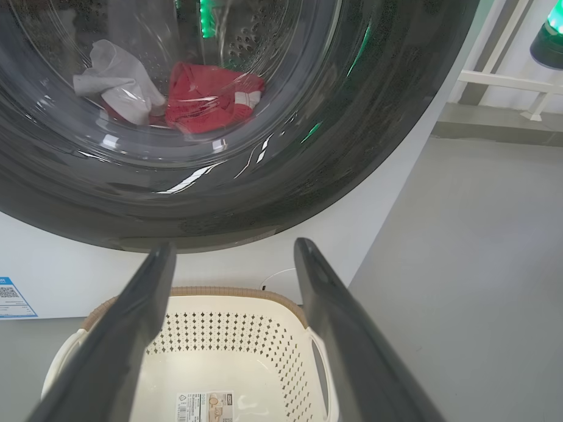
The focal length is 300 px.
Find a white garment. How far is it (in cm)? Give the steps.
Pixel: (116, 78)
Endpoints: (92, 67), (164, 108)
Span in the image = sqrt((164 - 92)^2 + (108 - 67)^2) = 83 px
Actual span ≈ 9.7 cm
Depth = focal length * actual span / span in the image = 300 * 9.7 / 83 = 35.1 cm
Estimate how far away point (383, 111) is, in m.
0.261
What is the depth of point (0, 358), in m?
0.458
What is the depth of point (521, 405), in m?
0.468
